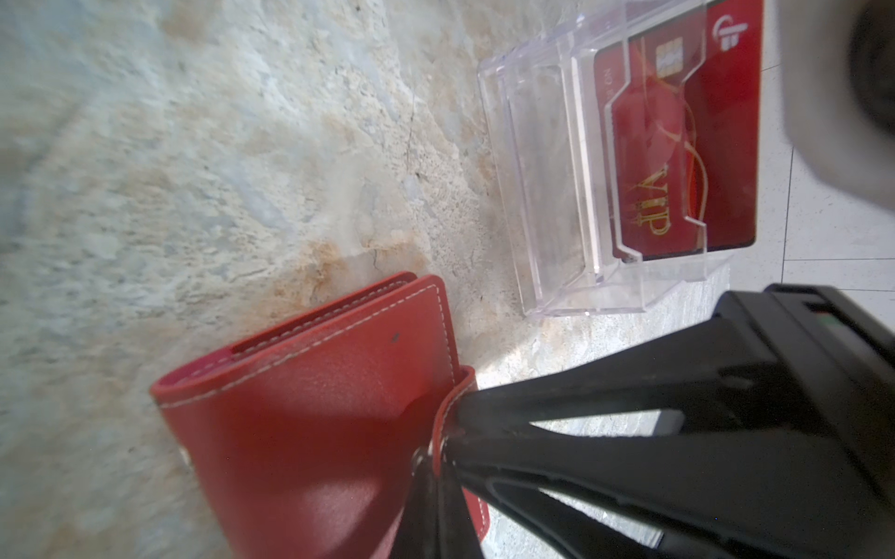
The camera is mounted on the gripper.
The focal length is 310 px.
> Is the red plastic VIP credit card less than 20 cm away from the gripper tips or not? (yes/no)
yes
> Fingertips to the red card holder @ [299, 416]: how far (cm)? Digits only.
4.2
